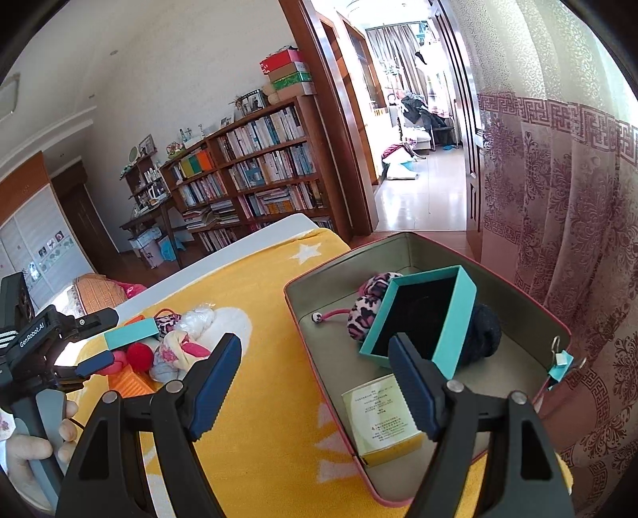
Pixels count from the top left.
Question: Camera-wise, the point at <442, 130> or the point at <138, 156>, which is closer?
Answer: the point at <138, 156>

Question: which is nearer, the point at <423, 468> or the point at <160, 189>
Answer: the point at <423, 468>

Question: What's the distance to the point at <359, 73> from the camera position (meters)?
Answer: about 2.2 metres

